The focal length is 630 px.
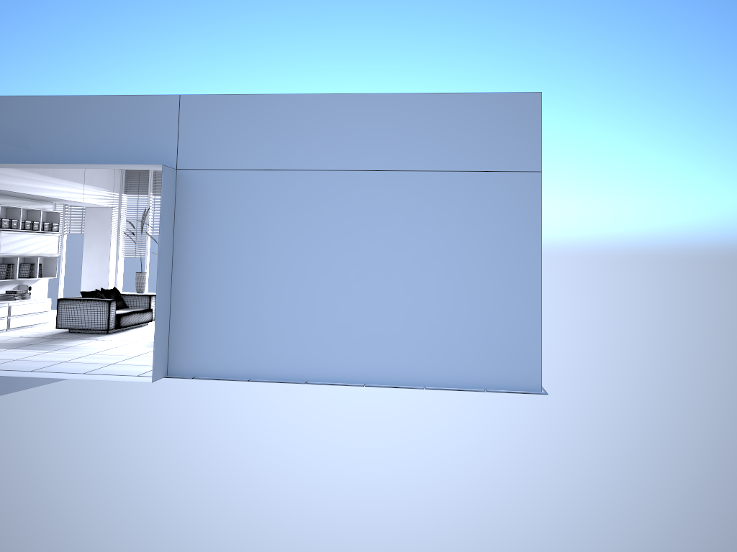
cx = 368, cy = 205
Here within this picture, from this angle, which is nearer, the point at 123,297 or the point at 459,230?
the point at 459,230

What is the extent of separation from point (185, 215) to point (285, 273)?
4.18 feet

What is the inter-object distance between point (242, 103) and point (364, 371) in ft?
10.3

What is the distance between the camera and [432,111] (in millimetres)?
6683

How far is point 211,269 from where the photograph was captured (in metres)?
6.80

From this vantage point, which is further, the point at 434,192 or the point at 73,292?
the point at 73,292

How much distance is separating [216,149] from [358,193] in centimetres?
163

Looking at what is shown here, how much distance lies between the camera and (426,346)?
6490mm

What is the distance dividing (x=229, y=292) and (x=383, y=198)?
192cm

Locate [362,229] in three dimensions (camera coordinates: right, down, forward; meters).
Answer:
(-0.06, 0.25, 6.66)

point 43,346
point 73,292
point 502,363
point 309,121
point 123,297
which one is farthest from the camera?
point 73,292

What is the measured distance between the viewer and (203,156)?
22.7ft

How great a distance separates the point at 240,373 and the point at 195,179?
2.14 metres

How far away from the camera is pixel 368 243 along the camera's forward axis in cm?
664

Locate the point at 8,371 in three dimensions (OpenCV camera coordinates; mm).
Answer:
(-3856, 1787, 6805)

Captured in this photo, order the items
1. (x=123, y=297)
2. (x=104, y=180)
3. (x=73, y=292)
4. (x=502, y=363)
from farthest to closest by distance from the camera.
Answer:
(x=73, y=292) → (x=104, y=180) → (x=123, y=297) → (x=502, y=363)

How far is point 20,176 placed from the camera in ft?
33.8

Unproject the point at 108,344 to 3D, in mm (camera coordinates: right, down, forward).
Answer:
(-3655, 1956, 8911)

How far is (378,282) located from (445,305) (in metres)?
0.73

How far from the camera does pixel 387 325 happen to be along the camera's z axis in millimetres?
6552

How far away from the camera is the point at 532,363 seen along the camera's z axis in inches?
251

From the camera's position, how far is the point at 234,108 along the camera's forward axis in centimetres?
692

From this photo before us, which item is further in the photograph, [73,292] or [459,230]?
[73,292]
